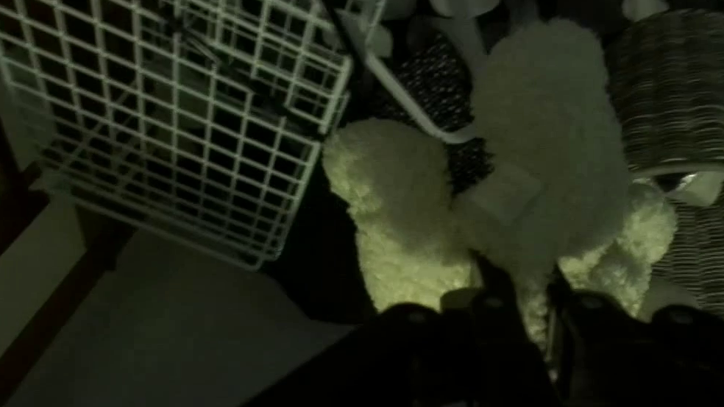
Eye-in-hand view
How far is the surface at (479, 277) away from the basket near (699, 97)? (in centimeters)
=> 46.6
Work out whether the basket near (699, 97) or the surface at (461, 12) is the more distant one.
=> surface at (461, 12)
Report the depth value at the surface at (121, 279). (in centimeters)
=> 133.6
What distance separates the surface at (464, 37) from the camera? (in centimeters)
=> 68.0
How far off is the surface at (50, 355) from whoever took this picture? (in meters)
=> 1.220
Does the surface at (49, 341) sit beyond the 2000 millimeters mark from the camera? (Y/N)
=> N
